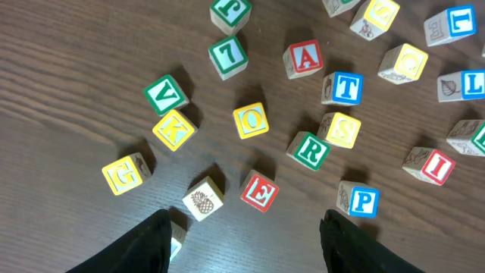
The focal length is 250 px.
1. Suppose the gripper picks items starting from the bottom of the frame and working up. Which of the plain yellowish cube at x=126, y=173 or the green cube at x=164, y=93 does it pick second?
the green cube
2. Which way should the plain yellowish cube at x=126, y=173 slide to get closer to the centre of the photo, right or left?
right
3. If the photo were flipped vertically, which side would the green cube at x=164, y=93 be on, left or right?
left
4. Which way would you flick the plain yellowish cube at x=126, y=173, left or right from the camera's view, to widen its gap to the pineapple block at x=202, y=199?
left
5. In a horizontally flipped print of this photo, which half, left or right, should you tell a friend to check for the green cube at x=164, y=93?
right
